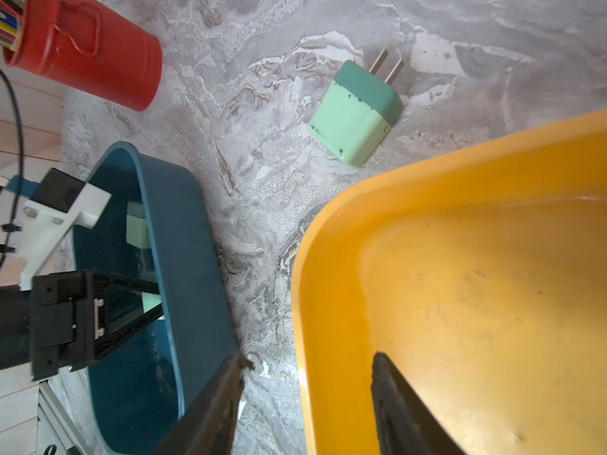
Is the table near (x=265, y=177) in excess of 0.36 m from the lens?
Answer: No.
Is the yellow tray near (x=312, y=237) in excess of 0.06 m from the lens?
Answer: Yes.
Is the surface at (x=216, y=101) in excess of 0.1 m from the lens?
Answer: Yes.
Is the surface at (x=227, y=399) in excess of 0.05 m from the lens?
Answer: Yes.
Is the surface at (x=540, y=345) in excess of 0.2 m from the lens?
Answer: No.
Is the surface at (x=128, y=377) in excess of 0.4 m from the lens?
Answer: No.
